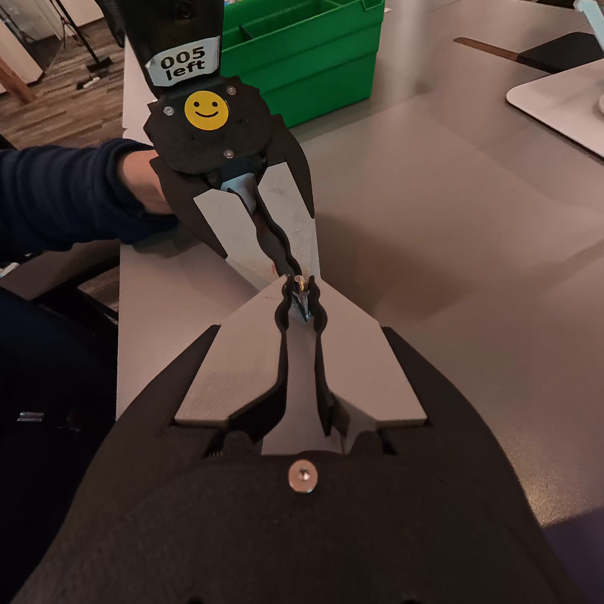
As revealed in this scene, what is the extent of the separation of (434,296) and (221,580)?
20.2 cm

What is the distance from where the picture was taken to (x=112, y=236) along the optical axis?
11.63 inches

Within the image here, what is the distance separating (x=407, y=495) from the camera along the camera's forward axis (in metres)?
0.047

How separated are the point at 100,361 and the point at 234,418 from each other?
315 millimetres

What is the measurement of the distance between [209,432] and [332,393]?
1.29 inches

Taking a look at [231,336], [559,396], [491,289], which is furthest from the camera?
[491,289]

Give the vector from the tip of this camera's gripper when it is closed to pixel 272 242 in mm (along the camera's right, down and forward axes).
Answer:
(-30, -47, 106)

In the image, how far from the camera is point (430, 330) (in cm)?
18.5

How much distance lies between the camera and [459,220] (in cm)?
23.1

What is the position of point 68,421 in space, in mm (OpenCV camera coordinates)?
(-219, 112, 238)

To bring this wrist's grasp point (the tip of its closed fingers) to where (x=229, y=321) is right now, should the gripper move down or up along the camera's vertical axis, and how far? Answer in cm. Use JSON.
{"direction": "down", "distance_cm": 2.2}

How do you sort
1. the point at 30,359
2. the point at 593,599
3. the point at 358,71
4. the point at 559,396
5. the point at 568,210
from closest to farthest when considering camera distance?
the point at 593,599 < the point at 559,396 < the point at 568,210 < the point at 30,359 < the point at 358,71

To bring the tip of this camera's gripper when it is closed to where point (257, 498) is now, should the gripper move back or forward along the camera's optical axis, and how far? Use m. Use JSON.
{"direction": "back", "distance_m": 0.106}

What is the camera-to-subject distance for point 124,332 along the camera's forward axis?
0.762 ft

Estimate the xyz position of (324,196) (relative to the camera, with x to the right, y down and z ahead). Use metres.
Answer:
(0.025, -0.117, 0.281)

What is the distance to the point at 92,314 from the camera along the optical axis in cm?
47.8

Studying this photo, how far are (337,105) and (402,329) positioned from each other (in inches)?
13.86

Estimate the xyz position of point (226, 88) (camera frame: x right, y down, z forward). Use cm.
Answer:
(-4.7, -13.2, 15.7)

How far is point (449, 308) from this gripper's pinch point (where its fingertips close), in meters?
0.120

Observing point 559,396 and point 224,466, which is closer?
point 224,466

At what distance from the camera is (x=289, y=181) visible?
16.3 centimetres

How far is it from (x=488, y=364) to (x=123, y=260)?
1.164 feet

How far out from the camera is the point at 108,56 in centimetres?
362.8

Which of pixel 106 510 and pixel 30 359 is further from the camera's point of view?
pixel 30 359

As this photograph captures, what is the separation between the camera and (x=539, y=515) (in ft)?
0.419

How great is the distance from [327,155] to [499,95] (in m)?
0.230

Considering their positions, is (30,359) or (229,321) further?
(30,359)
